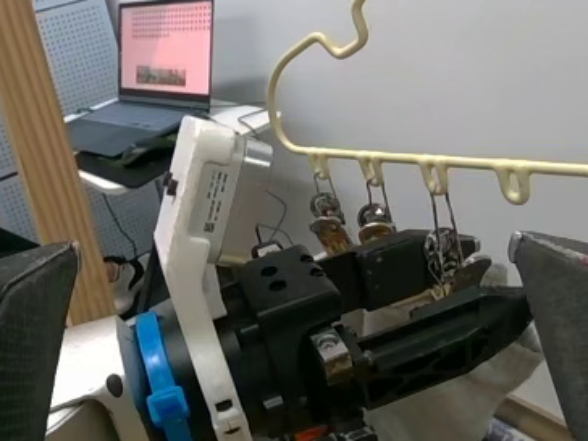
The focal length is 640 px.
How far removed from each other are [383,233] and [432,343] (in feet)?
0.223

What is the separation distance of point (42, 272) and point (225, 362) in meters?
0.116

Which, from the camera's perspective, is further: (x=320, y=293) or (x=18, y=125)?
(x=18, y=125)

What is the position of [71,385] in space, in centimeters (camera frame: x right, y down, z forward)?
(-6.9, 5.1, 19.4)

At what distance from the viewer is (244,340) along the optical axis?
0.671 feet

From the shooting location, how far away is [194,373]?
0.657 ft

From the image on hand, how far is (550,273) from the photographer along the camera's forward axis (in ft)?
0.323

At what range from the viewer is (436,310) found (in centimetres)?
23.0

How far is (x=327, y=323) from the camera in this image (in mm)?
211

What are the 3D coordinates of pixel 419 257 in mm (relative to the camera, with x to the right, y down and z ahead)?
(50, 15, 262)

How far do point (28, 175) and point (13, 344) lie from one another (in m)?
0.453

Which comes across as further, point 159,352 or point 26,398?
point 159,352

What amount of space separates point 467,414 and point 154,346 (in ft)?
0.469

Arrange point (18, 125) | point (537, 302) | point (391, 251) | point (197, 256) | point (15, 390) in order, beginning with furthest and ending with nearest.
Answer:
point (18, 125) → point (391, 251) → point (197, 256) → point (537, 302) → point (15, 390)

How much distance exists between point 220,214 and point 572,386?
0.121 m

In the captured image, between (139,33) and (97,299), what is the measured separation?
3.455 ft

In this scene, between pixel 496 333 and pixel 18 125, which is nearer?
pixel 496 333

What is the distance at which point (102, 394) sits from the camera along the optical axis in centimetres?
19.2

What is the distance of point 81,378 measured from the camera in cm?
19.5

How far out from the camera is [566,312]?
0.310 feet

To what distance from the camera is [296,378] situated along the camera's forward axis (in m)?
0.208

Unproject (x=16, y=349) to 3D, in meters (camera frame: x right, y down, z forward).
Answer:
(-0.035, 0.016, 0.077)

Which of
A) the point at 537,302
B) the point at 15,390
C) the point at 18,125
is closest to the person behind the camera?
the point at 15,390
